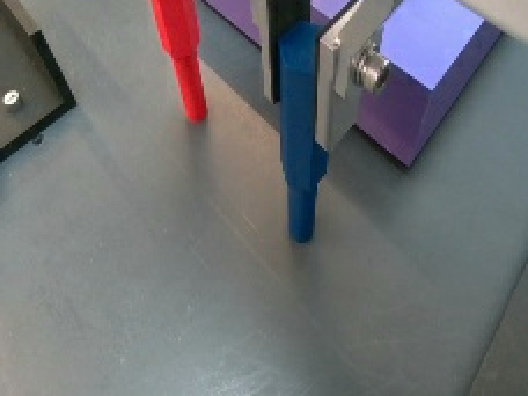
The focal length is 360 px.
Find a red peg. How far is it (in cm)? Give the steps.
Location: (172, 22)
Edge pixels: (155, 19), (196, 11)
Size in the image = √((196 − 155)² + (19 − 11)²) = 42 px
Physical size ≈ 2.2 cm
Distance = focal length × physical size / size in the image = 360 × 2.2 / 42 = 18.9 cm
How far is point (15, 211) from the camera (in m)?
0.218
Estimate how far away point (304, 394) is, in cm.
17.2
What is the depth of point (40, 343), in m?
0.183
